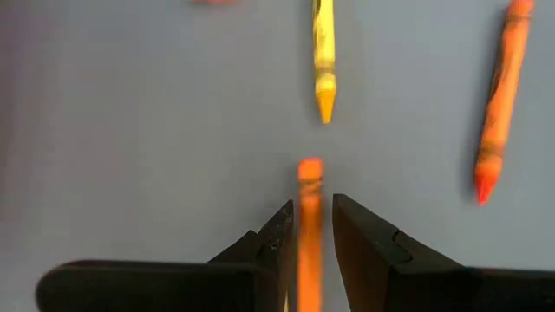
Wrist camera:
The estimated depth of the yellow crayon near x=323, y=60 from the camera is 112 mm.
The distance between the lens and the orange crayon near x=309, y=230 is 106 mm.
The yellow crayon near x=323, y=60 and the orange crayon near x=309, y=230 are 67 mm apart.
